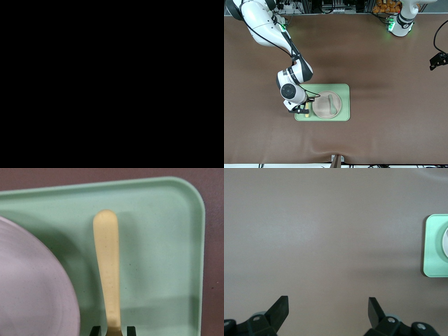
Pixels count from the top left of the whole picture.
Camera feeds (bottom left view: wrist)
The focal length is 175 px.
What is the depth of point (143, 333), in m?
0.197
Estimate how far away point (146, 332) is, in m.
0.197
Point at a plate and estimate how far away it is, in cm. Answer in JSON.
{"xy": [25, 289], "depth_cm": 18.5}
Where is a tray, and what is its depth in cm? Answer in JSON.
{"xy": [160, 244], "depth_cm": 17.3}
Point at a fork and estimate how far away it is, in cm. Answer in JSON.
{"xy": [108, 285], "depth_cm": 14.4}
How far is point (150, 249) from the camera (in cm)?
17.5
